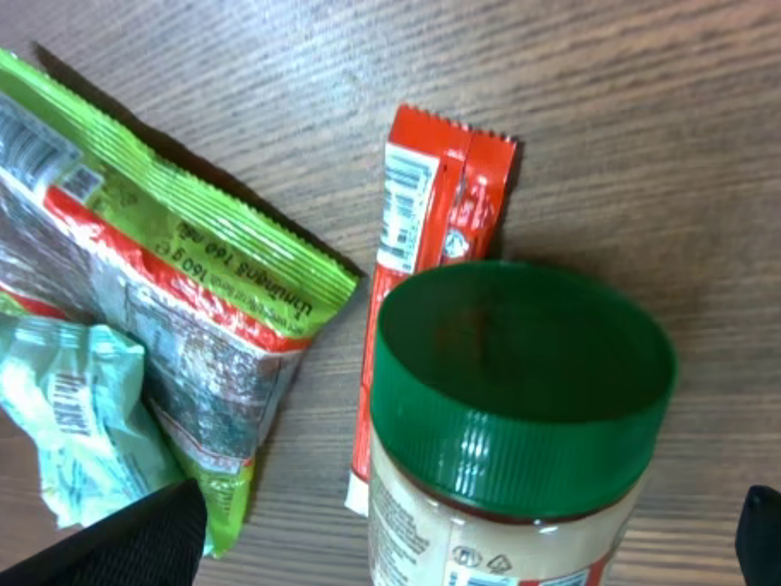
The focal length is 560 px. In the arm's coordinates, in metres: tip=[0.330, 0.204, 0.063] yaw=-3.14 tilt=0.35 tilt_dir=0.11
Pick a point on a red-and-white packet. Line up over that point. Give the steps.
Red-and-white packet: pixel (447, 160)
Where the gripper would land: (484, 479)
Error right in the image ≈ -0.033 m
Error up in the image ≈ 0.043 m
Image right, in the arm's axes = (cos(yaw), sin(yaw)) = (cos(-3.14), sin(-3.14)) = (-1.000, -0.002)
Image up, in the arm's axes = (-sin(yaw), cos(yaw)) = (0.002, -1.000)
Move = error right × image right + error up × image up = -0.033 × (-1.000, -0.002) + 0.043 × (0.002, -1.000) = (0.033, -0.043) m
New position = tip + move = (0.330, 0.204) + (0.033, -0.043) = (0.363, 0.161) m
Length of the move = √(0.033² + (-0.043)²) = 0.054 m
Lined up before the move (within 0.02 m)? 0.054 ≥ 0.02, so no
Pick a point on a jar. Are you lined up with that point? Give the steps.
Jar: pixel (528, 365)
Where the gripper would land: (484, 479)
Error right in the image ≈ 0.002 m
Error up in the image ≈ 0.015 m
Image right, in the arm's axes = (cos(yaw), sin(yaw)) = (cos(-3.14), sin(-3.14)) = (-1.000, -0.002)
Image up, in the arm's axes = (-sin(yaw), cos(yaw)) = (0.002, -1.000)
Move = error right × image right + error up × image up = 0.002 × (-1.000, -0.002) + 0.015 × (0.002, -1.000) = (-0.002, -0.015) m
New position = tip + move = (0.330, 0.204) + (-0.002, -0.015) = (0.328, 0.189) m
Length of the move = √((-0.002)² + (-0.015)²) = 0.015 m
Lined up (within 0.02 m)? 0.015 < 0.02, so yes
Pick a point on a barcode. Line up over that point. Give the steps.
Barcode: pixel (410, 165)
Where the gripper would land: (484, 479)
Error right in the image ≈ -0.043 m
Error up in the image ≈ 0.042 m
Image right, in the arm's axes = (cos(yaw), sin(yaw)) = (cos(-3.14), sin(-3.14)) = (-1.000, -0.002)
Image up, in the arm's axes = (-sin(yaw), cos(yaw)) = (0.002, -1.000)
Move = error right × image right + error up × image up = -0.043 × (-1.000, -0.002) + 0.042 × (0.002, -1.000) = (0.043, -0.042) m
New position = tip + move = (0.330, 0.204) + (0.043, -0.042) = (0.373, 0.162) m
Length of the move = √(0.043² + (-0.042)²) = 0.060 m
Lined up before the move (within 0.02 m)? 0.060 ≥ 0.02, so no
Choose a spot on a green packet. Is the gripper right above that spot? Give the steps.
Green packet: pixel (131, 249)
Where the gripper would land: (484, 479)
Error right in the image ≈ -0.132 m
Error up in the image ≈ 0.012 m
Image right, in the arm's axes = (cos(yaw), sin(yaw)) = (cos(-3.14), sin(-3.14)) = (-1.000, -0.002)
Image up, in the arm's axes = (-sin(yaw), cos(yaw)) = (0.002, -1.000)
Move = error right × image right + error up × image up = -0.132 × (-1.000, -0.002) + 0.012 × (0.002, -1.000) = (0.132, -0.012) m
New position = tip + move = (0.330, 0.204) + (0.132, -0.012) = (0.462, 0.192) m
Length of the move = √(0.132² + (-0.012)²) = 0.133 m
Lined up (within 0.02 m)? 0.133 ≥ 0.02, so no
